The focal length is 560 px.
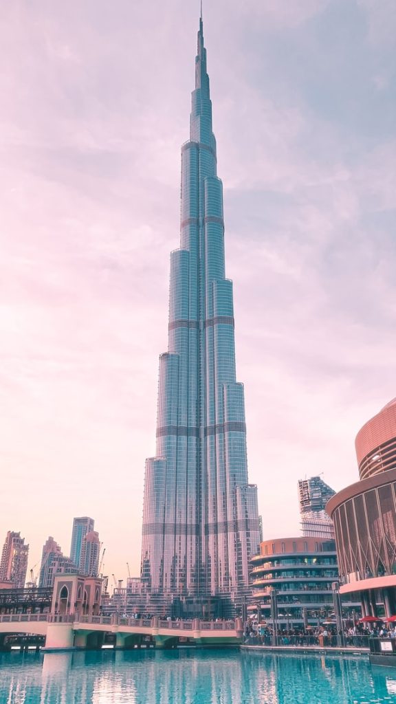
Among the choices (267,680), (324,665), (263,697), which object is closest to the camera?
(263,697)

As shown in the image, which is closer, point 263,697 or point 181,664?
point 263,697

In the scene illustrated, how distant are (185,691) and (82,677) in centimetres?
1574

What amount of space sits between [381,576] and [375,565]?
2086mm

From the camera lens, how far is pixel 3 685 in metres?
51.7

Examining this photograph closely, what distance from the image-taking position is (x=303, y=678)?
48312mm

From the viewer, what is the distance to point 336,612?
79688mm

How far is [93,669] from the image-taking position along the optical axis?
63531 millimetres

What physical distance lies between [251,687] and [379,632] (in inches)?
1090

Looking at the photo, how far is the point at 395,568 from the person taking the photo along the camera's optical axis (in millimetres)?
71250

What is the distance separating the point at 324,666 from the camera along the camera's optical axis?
56.3 meters

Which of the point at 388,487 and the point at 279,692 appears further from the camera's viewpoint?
the point at 388,487

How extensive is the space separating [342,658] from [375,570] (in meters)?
15.7

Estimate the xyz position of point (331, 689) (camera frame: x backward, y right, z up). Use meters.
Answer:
(-40.34, 9.53, -24.21)

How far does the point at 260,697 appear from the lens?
39156mm

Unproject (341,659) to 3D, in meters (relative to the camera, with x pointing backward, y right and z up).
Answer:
(-61.53, 15.67, -33.62)

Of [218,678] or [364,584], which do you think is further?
[364,584]

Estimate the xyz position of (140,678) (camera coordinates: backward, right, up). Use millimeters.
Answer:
(-55031, -5611, -31885)

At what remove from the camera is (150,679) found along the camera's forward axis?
176ft

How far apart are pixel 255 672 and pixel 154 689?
15170 millimetres

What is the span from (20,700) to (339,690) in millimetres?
23122

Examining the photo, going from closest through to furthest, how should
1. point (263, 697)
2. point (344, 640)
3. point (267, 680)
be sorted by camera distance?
1. point (263, 697)
2. point (267, 680)
3. point (344, 640)

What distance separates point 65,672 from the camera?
60.8m
